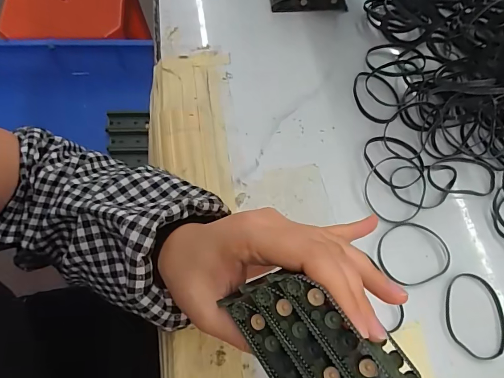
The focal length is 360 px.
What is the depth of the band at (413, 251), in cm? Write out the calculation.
Opposite edges: (375, 257), (451, 257)
Real size ≈ 6.7 cm
Size in pixels = 451 - 375 = 76 px
Depth = focal length · real size / size in pixels = 360 · 6.7 / 76 = 31.7 cm
